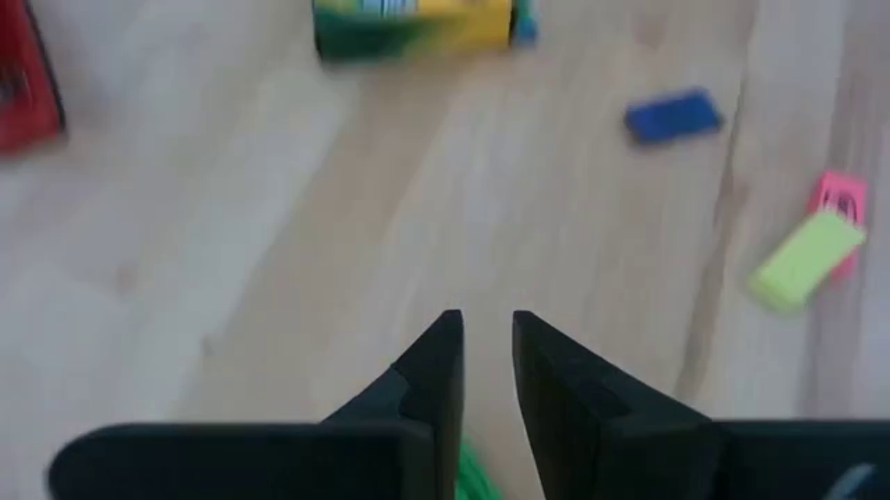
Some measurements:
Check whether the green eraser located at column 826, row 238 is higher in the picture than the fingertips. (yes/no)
Yes.

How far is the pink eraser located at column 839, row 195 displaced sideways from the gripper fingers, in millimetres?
About 171 mm right.

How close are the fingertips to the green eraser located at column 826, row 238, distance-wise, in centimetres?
It measures 17.5 cm.

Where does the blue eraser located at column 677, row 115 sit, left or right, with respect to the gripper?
Right, no doubt.

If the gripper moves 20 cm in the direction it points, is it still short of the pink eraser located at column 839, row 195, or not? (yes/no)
No.

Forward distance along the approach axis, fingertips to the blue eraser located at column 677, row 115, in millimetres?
136 mm along the approach axis.

